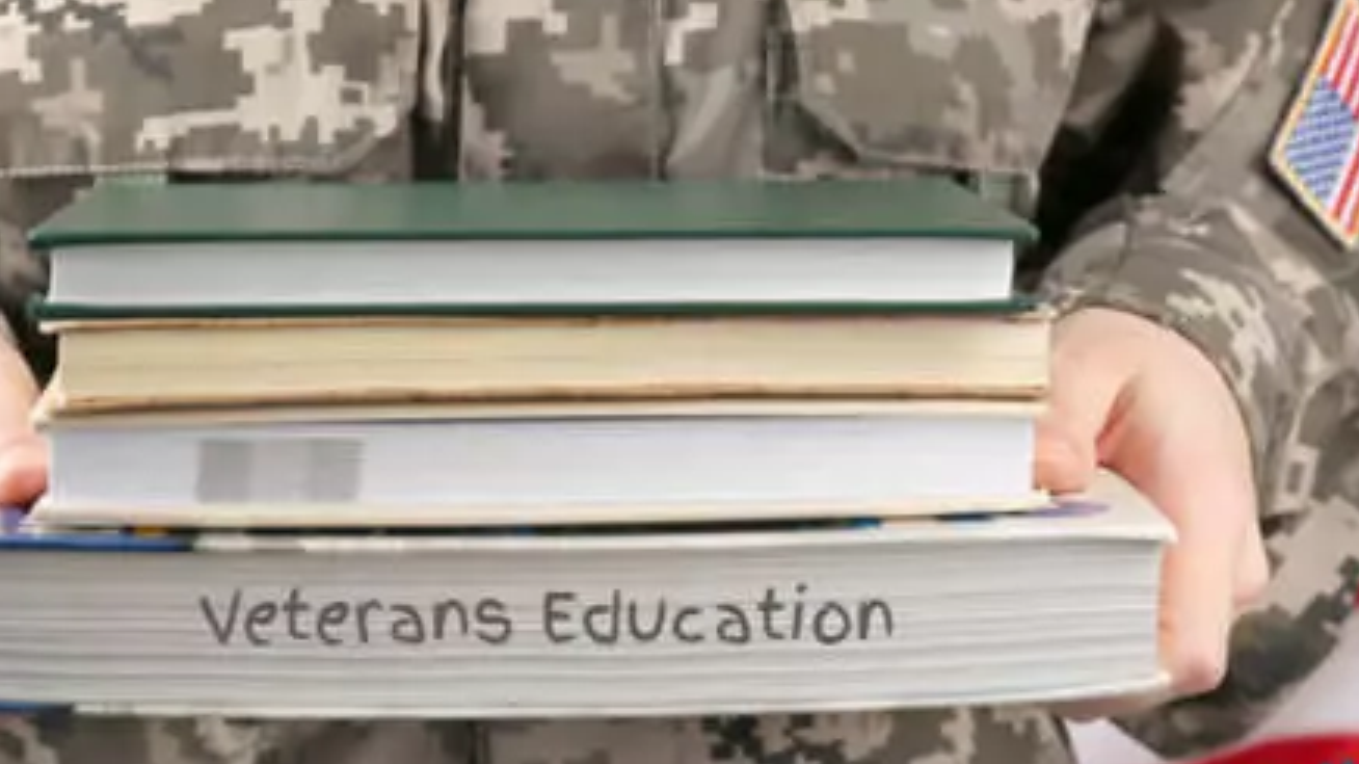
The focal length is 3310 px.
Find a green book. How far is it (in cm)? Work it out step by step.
Location: (525, 254)
Edge pixels: (38, 244), (1030, 235)
Size in the image = √((1030 − 38)² + (244 − 235)²) = 992 px
Actual size ≈ 22.9 cm
Depth = focal length × actual size / size in the image = 3310 × 22.9 / 992 = 76.4 cm
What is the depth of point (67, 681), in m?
0.780
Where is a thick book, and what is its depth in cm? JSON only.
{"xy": [531, 615], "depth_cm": 77.4}
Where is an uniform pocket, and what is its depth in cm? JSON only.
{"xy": [188, 20], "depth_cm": 99.0}
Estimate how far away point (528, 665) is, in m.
0.779
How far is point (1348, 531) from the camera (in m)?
1.098
